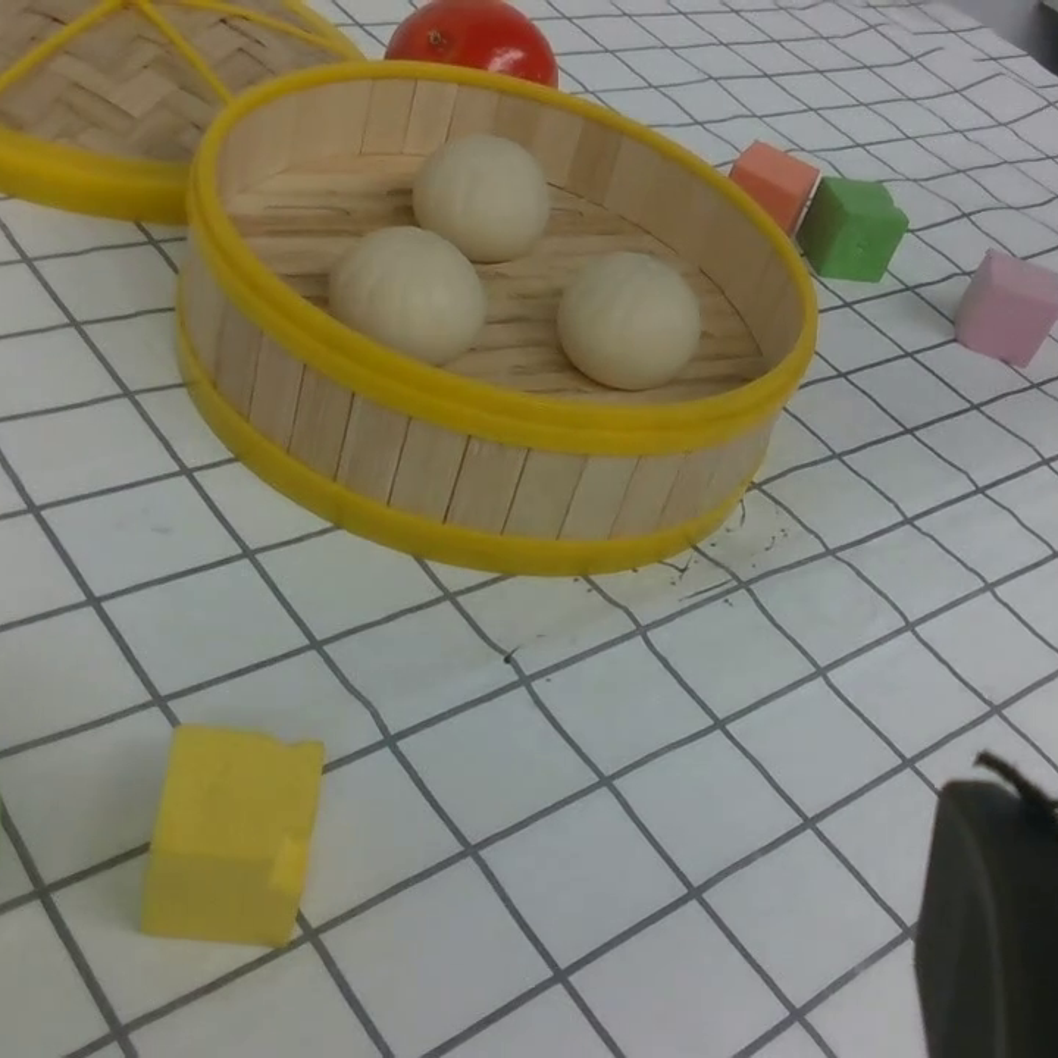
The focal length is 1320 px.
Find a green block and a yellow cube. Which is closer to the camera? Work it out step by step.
Green block: at (851, 229), depth: about 61.6 cm
Yellow cube: at (224, 879), depth: about 29.2 cm
Depths: 29.2 < 61.6
Closer to the camera: yellow cube
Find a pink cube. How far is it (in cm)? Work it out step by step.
Location: (1014, 296)
Edges: (989, 355), (1029, 262)
Span in the image = sqrt((1029 - 989)^2 + (355 - 262)^2) = 101 px
Actual span: about 4.6 cm
Depth = focal length * actual span / span in the image = 1320 * 4.6 / 101 = 60.1 cm
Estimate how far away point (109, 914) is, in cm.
30.7
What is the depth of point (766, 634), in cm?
43.8
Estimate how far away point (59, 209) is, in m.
0.50
